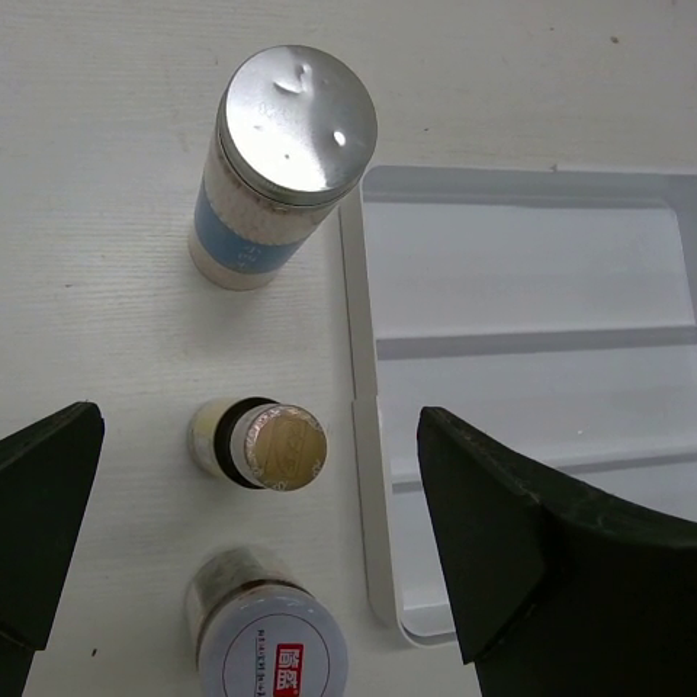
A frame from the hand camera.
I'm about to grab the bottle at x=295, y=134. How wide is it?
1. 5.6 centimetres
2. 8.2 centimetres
1.
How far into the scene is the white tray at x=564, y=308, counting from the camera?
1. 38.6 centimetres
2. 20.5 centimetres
1.
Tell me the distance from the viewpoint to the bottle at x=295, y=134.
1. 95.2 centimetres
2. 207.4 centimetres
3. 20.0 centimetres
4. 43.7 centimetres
3.
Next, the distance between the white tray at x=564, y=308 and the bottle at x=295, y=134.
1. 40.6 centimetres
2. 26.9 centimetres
2.
